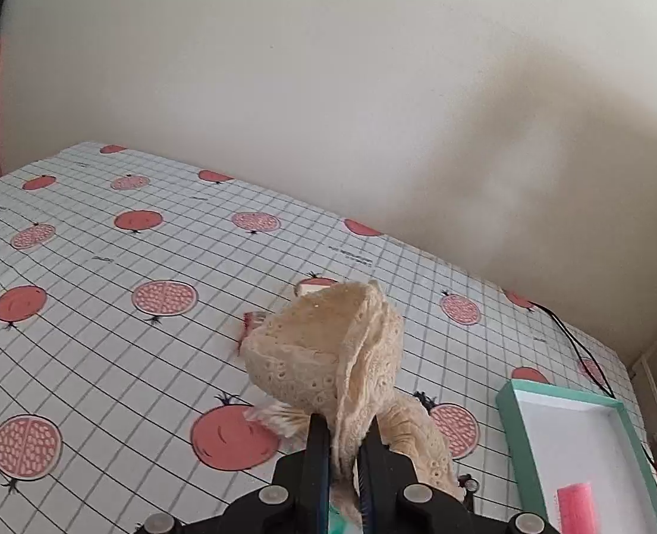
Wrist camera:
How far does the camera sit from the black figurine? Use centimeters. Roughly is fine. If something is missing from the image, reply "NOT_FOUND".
NOT_FOUND
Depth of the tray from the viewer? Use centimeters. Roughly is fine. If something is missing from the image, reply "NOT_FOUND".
Around 30 centimetres.
